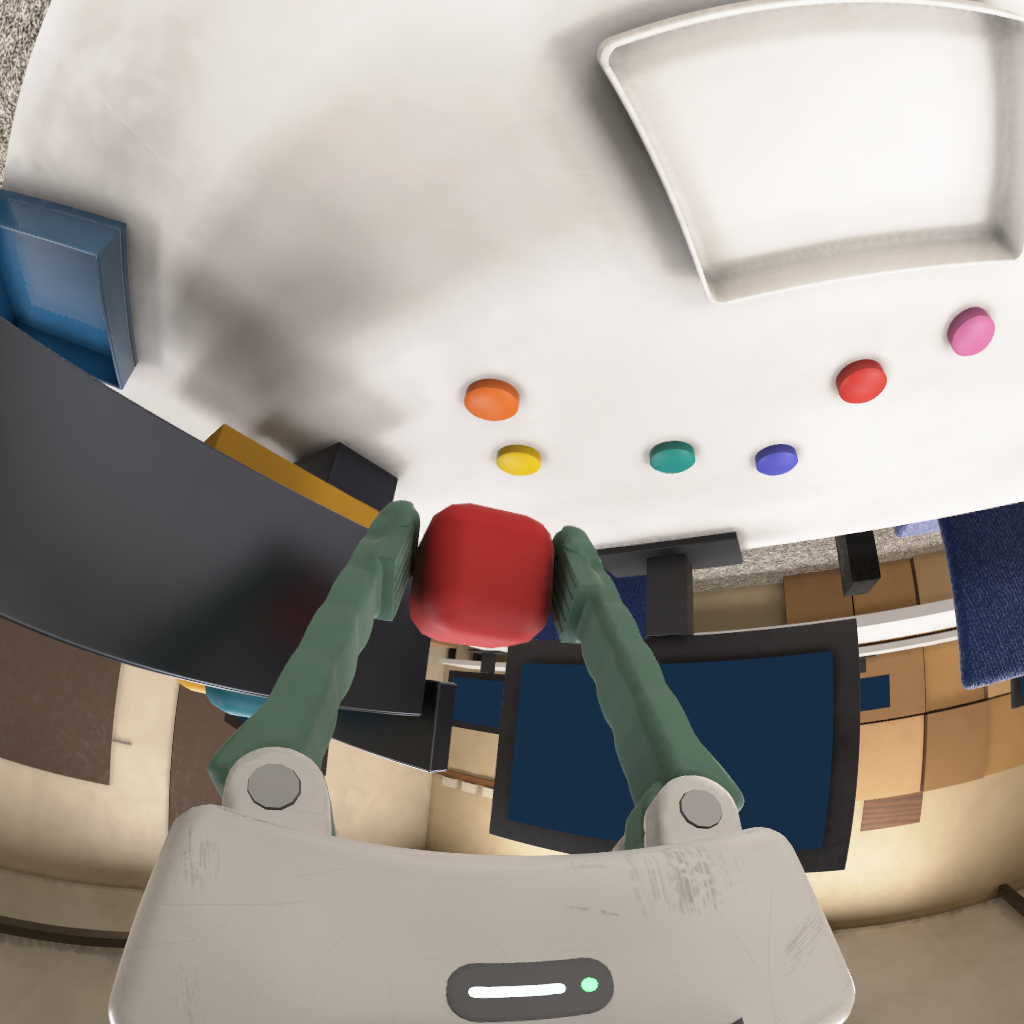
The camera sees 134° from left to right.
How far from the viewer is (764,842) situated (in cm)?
4.8

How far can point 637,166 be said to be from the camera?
160 millimetres

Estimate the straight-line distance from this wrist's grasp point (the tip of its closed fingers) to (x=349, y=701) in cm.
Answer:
10.0

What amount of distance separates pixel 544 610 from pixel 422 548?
49 mm

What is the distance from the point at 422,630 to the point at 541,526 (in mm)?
60

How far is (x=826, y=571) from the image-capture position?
2.903 meters

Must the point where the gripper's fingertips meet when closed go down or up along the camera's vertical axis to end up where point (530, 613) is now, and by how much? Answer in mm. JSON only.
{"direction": "down", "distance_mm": 18}

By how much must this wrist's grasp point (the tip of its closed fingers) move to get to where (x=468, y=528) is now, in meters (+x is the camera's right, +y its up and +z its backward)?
(-0.003, 0.011, 0.027)

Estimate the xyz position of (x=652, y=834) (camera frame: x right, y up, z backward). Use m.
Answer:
(0.026, -0.059, -0.062)

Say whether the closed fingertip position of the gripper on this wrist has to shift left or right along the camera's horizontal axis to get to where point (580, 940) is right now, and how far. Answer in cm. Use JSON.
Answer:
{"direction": "right", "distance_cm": 2.0}

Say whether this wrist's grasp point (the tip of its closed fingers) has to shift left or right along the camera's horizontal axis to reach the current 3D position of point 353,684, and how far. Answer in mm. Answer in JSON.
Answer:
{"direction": "left", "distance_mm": 64}

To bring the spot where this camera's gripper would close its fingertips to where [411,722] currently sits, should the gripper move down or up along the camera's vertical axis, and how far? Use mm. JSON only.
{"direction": "down", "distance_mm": 107}

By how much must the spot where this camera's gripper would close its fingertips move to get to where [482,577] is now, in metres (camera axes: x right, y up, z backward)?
(0.002, -0.005, 0.032)

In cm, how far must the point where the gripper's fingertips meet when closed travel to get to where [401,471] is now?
33.1

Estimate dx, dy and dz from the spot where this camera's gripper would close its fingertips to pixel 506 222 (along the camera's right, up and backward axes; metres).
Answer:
(0.009, 0.172, -0.025)

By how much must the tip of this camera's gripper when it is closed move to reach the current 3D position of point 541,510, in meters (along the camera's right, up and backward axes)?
(0.048, 0.018, -0.367)

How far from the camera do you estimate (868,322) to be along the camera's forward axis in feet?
0.680

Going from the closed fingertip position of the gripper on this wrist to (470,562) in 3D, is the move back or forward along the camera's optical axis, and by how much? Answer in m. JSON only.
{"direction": "back", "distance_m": 0.031}

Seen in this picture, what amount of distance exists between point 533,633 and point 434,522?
0.053 meters

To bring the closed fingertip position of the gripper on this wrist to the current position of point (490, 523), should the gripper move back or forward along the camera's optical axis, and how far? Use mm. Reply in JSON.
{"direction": "back", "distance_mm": 23}
